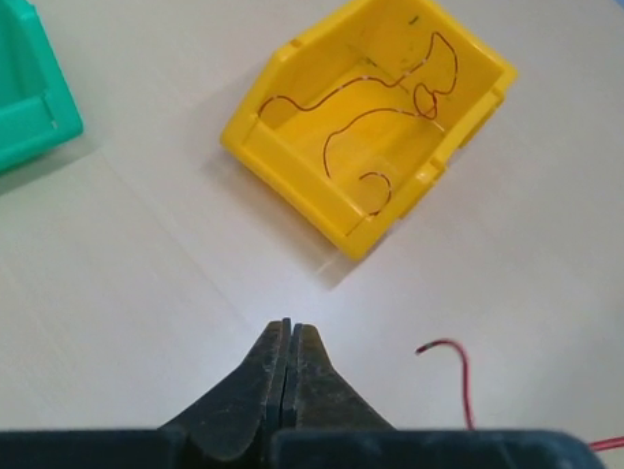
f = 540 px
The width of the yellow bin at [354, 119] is 121 mm.
